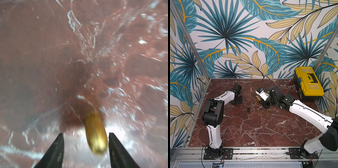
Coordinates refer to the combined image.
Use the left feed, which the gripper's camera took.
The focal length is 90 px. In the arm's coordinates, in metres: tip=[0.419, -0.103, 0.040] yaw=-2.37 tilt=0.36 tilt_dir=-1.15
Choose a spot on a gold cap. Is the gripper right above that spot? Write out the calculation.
Gold cap: pixel (95, 133)
Going straight down, the gripper lands at: (85, 129)
Gap right in the picture ≈ 0.005 m
Gap up in the picture ≈ 0.015 m (measured in the arm's xy plane; from this camera angle, the point appears below the landing spot)
Picture right, in the arm's axes = (cos(yaw), sin(yaw)) = (cos(-2.37), sin(-2.37)) = (-0.717, -0.697)
Picture up, in the arm's axes = (-sin(yaw), cos(yaw)) = (0.697, -0.717)
Move = gap right × picture right + gap up × picture up = 0.005 × (-0.717, -0.697) + 0.015 × (0.697, -0.717) = (0.007, -0.014) m
New position = tip + move = (0.419, -0.103) + (0.007, -0.014) = (0.426, -0.117) m
Length of the move = √(0.007² + (-0.014)²) = 0.016 m
Lined up (within 0.02 m)? 0.016 < 0.02, so yes
